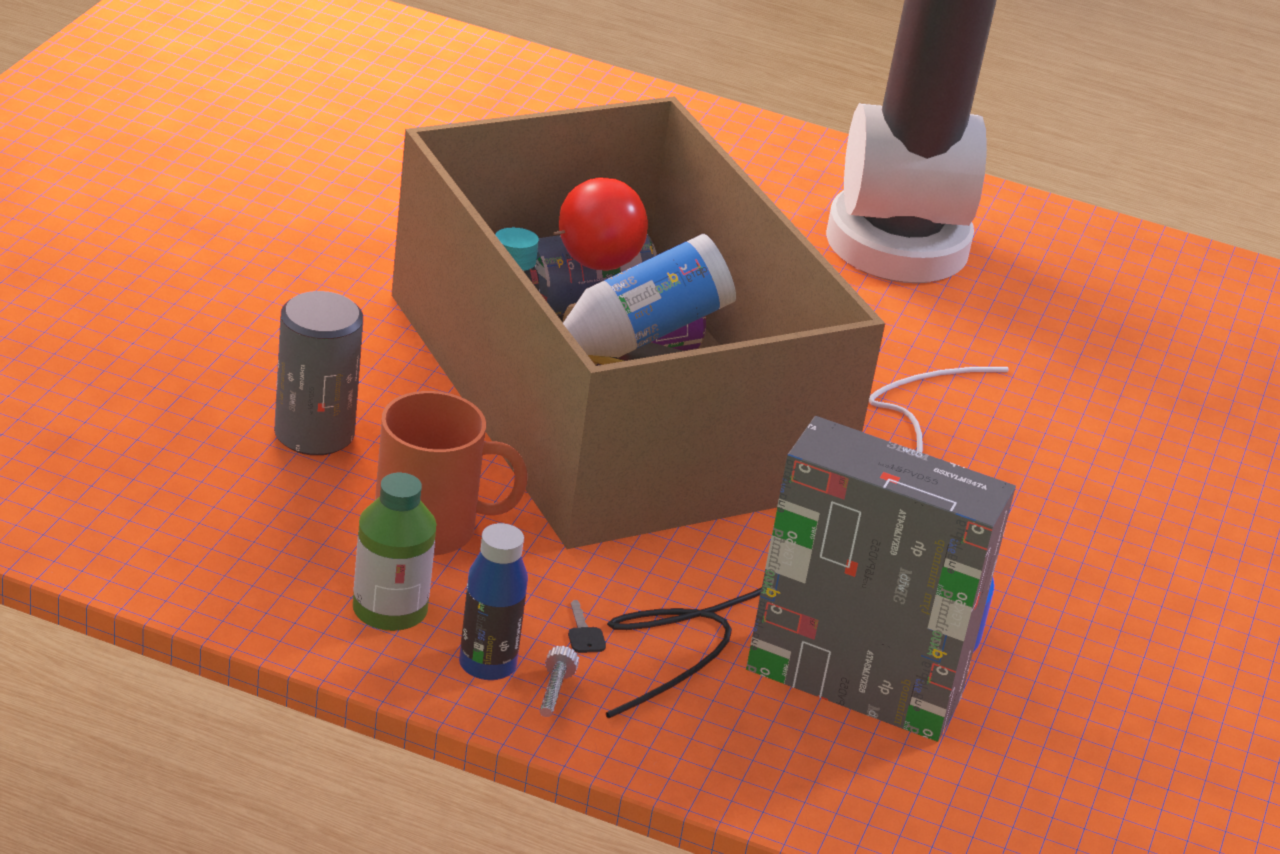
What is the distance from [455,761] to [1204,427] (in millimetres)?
809

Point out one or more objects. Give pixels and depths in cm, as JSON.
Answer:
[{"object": "key", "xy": [585, 633], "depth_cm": 198.9}, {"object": "box", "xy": [877, 576], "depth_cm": 188.8}]

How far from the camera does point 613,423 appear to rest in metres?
2.018

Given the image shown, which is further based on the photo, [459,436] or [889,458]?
[459,436]

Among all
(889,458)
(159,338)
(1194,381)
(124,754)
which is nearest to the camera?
(889,458)

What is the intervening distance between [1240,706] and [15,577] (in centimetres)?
93.7

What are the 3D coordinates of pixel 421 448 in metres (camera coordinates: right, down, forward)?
(-0.166, 0.016, 1.990)

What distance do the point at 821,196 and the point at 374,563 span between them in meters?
0.817

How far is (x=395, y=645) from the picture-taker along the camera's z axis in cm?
195.5

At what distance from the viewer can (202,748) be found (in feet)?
10.400

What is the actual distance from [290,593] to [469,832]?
117.8cm

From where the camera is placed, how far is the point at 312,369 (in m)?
2.081

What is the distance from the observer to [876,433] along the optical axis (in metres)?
2.261

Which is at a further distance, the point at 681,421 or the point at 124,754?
the point at 124,754

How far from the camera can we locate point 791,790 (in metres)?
1.880

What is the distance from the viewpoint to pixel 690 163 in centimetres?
233.2

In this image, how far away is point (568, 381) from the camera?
201.9 cm

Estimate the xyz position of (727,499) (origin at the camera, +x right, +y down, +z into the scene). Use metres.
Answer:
(0.071, 0.059, 2.124)
